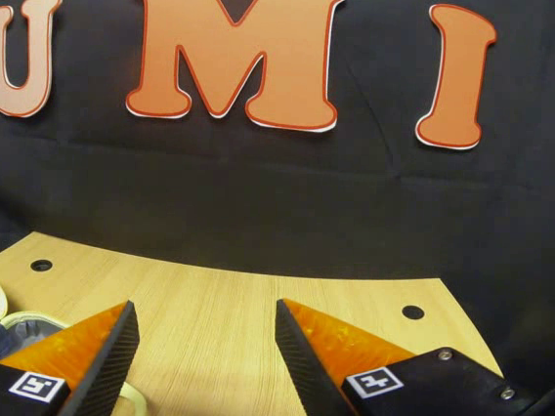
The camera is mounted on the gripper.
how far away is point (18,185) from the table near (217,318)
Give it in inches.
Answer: Approximately 22.4 in
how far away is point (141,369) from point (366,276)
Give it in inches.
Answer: Approximately 19.8 in
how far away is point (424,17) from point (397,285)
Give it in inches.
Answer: Approximately 24.7 in
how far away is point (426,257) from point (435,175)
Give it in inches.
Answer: Approximately 8.8 in
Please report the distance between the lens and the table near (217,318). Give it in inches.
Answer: Approximately 21.6 in
